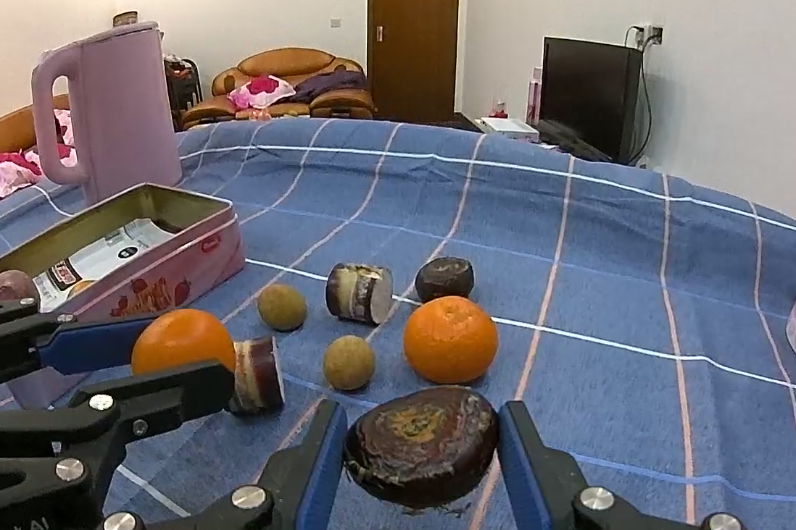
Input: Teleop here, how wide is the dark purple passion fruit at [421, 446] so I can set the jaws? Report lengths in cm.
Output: 4.1 cm
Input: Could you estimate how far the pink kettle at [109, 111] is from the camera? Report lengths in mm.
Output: 381 mm
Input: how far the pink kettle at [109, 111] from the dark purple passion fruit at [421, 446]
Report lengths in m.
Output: 0.509 m
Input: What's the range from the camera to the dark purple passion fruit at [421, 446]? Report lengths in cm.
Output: 10.6 cm
